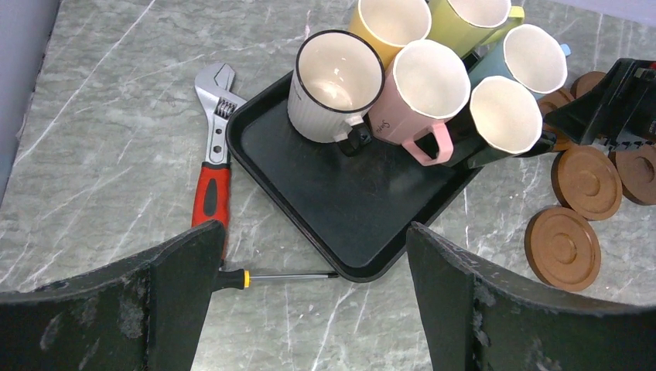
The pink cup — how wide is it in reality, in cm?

roughly 7.3 centimetres

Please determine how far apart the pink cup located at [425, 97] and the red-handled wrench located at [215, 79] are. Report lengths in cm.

23.3 centimetres or so.

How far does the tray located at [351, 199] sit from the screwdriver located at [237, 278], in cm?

About 15.5 centimetres, straight-line.

